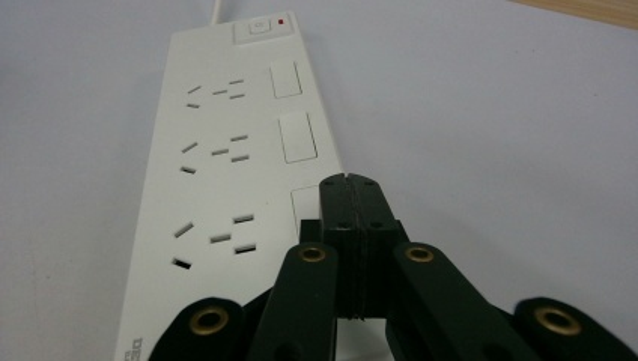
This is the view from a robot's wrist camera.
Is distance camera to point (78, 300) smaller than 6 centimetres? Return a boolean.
False
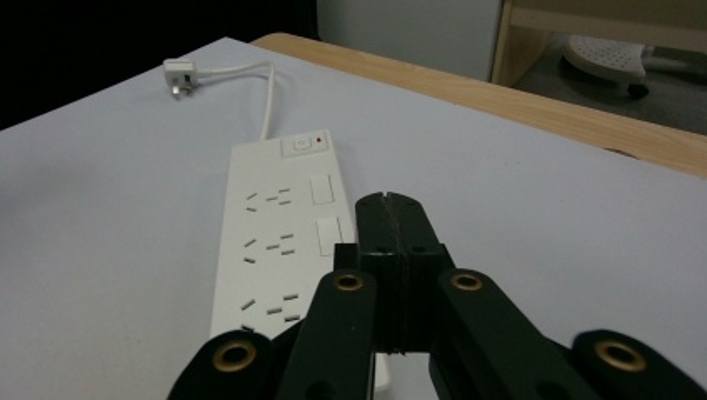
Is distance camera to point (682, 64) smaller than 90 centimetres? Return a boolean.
False
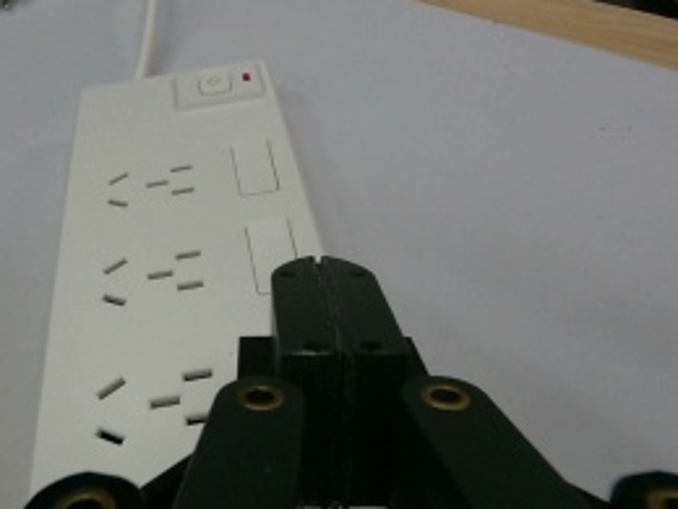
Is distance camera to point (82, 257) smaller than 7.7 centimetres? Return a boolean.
False
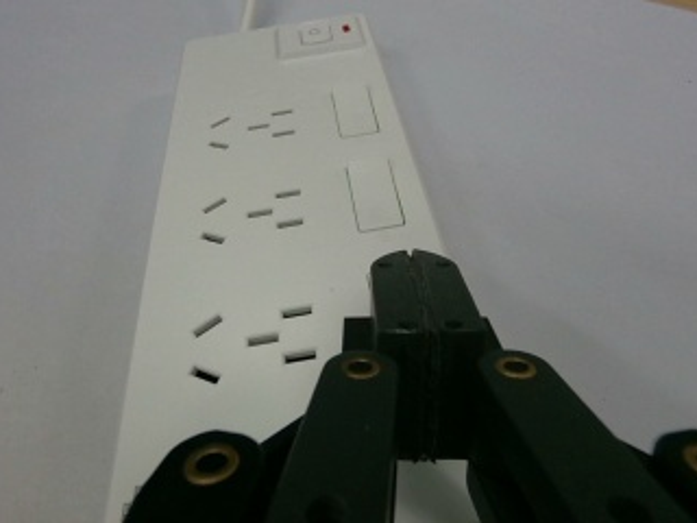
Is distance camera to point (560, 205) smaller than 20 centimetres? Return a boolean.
True
